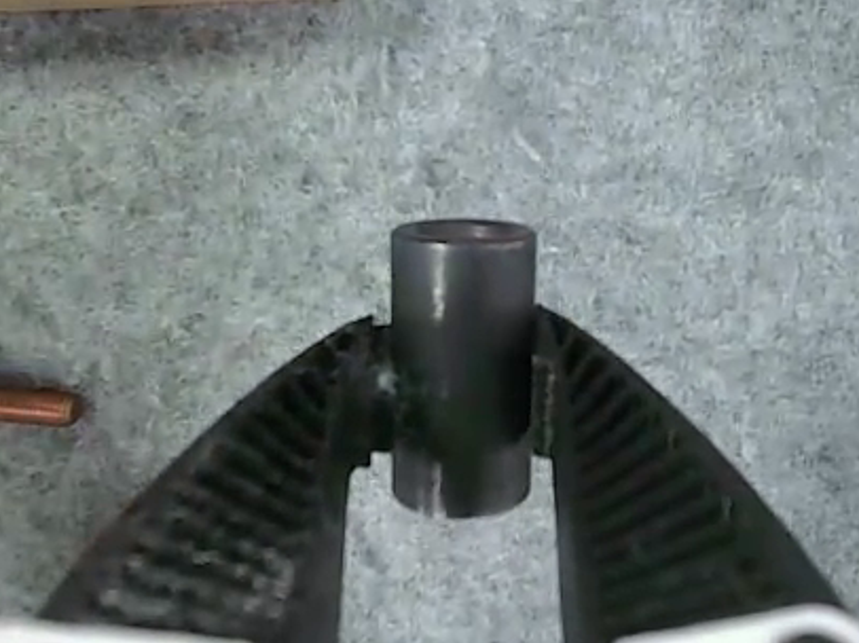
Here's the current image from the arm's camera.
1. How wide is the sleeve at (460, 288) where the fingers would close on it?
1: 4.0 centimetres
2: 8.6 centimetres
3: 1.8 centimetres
3
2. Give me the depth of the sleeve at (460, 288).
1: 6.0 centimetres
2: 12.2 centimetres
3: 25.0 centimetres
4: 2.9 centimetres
2
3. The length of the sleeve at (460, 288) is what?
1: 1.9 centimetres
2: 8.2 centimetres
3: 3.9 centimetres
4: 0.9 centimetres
3
